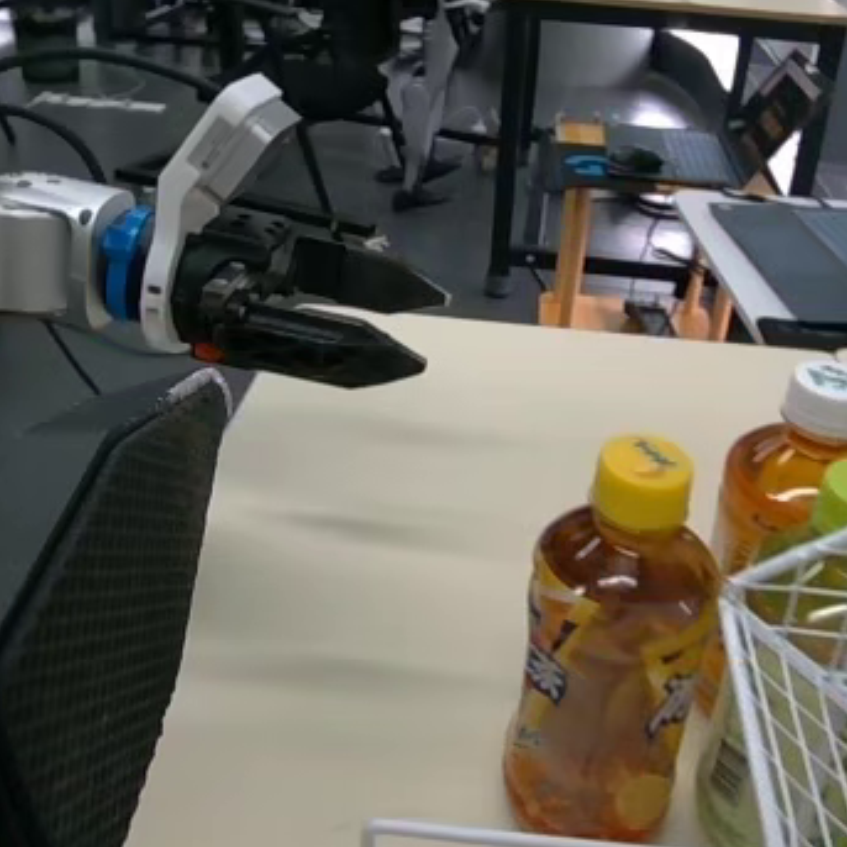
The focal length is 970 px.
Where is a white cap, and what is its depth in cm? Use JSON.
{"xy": [830, 391], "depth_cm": 33.7}
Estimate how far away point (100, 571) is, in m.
0.070
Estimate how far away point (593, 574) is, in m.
0.301
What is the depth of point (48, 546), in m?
0.065
